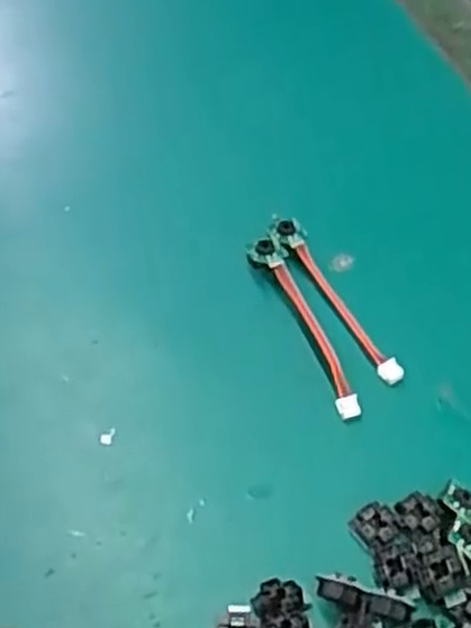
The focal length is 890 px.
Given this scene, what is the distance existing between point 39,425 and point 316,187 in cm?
15.9

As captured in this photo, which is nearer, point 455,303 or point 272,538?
point 272,538

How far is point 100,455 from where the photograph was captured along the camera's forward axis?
1.076ft

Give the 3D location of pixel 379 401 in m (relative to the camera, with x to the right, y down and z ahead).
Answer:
(0.056, 0.034, 0.341)

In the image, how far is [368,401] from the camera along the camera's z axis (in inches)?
13.40

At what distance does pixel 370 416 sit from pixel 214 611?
9.5 cm

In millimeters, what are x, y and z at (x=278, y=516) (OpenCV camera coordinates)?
(15, 71, 312)

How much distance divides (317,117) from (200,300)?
109 mm

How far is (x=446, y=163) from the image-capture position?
1.357ft

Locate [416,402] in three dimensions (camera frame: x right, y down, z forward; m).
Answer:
(0.071, 0.035, 0.342)

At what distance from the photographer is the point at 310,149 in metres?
0.406

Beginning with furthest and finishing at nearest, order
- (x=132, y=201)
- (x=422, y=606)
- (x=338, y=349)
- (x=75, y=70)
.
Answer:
(x=75, y=70) → (x=132, y=201) → (x=338, y=349) → (x=422, y=606)

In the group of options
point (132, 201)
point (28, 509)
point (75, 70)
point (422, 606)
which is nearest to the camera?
point (422, 606)

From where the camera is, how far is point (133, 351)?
35.5 cm

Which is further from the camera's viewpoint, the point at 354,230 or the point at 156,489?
the point at 354,230

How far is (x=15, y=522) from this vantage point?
0.311 meters

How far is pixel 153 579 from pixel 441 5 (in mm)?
382

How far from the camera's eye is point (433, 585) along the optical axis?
0.929ft

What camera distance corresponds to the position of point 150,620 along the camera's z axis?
0.945 feet

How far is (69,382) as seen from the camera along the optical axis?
1.133 ft

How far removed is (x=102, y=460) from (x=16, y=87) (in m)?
0.217
